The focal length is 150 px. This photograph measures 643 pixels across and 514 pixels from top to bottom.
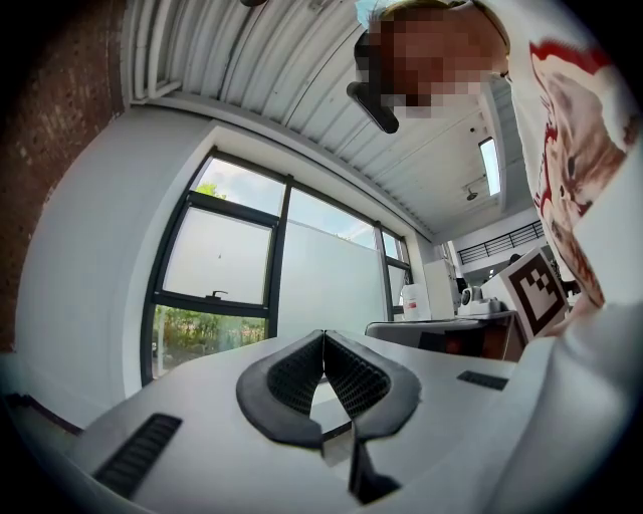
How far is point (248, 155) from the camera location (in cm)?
139.8

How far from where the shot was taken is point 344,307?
1678mm

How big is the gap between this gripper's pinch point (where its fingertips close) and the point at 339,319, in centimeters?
162.2

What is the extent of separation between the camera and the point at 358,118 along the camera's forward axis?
1.318m

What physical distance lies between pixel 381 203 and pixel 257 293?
7.247 ft

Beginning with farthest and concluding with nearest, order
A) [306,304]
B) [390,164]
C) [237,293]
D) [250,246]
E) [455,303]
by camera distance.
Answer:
1. [455,303]
2. [390,164]
3. [306,304]
4. [250,246]
5. [237,293]

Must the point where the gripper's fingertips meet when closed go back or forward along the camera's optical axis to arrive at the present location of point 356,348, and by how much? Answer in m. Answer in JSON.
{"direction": "back", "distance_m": 0.034}

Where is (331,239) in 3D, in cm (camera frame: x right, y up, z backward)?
(10.5, 21.6, -187.8)

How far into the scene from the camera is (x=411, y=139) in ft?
4.788

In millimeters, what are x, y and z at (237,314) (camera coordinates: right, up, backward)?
(-640, -439, -1016)

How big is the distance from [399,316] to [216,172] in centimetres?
309.8

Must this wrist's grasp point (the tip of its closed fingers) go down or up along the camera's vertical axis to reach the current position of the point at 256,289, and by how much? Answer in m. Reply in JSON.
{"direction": "down", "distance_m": 0.222}

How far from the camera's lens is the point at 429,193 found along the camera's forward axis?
2279 mm

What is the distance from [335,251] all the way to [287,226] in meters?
0.651

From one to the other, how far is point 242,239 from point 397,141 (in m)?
2.116

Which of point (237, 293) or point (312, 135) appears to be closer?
point (237, 293)

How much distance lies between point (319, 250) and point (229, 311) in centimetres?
109.7

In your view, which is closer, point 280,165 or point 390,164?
point 280,165

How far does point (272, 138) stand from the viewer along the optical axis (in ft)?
4.366

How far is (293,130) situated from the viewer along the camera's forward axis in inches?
57.24

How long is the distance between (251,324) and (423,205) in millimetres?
3350

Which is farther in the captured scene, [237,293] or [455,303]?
[455,303]

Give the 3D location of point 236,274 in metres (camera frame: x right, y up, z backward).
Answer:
(-0.698, -0.146, -1.131)

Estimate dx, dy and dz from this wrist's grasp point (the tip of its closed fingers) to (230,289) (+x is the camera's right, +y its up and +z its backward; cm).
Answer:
(-72.8, -20.6, -95.9)

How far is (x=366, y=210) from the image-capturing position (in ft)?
7.691

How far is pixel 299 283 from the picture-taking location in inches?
57.28

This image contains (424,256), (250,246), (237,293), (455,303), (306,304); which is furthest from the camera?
(424,256)
